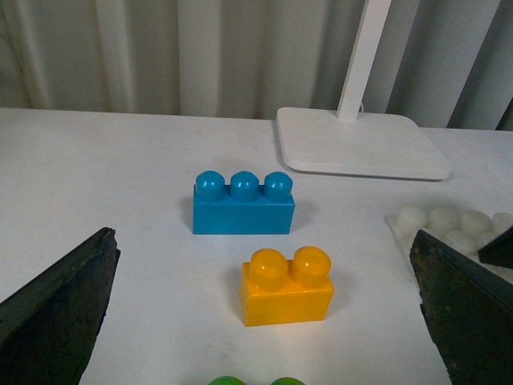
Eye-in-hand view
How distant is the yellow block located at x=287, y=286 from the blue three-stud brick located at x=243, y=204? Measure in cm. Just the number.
9.9
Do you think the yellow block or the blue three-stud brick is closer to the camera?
yellow block
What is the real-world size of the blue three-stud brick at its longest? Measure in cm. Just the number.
9.6
